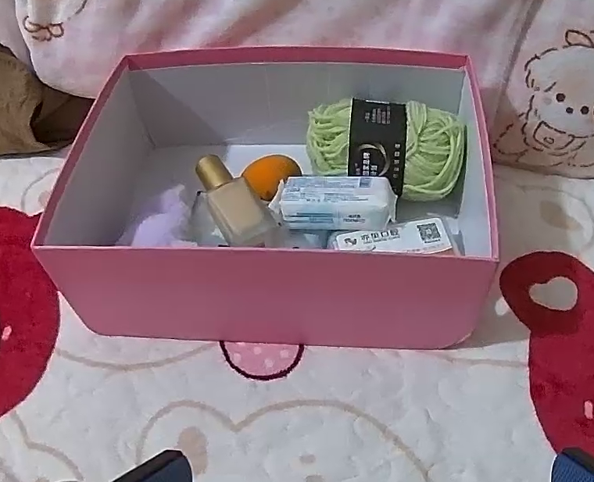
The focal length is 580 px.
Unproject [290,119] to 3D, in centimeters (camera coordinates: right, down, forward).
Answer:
(-0.7, -9.7, 46.0)

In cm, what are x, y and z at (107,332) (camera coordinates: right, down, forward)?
(-13.0, 5.9, 38.2)

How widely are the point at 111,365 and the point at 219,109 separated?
8.34 inches

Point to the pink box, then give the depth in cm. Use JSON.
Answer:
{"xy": [265, 296], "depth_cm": 32.4}

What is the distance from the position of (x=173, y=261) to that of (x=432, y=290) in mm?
140

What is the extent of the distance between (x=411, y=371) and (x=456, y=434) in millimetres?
50

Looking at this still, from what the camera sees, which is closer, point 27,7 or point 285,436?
point 285,436

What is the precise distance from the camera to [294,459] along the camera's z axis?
32.2cm

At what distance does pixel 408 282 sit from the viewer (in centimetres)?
30.3

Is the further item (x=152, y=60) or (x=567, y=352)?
(x=152, y=60)

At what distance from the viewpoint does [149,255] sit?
0.30 metres

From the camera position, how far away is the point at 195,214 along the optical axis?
0.42m

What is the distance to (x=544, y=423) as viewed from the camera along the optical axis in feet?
1.05

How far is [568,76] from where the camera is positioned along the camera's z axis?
41.0 centimetres

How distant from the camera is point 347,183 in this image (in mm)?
399

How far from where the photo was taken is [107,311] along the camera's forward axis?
35.9cm

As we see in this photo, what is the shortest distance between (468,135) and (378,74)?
79 mm
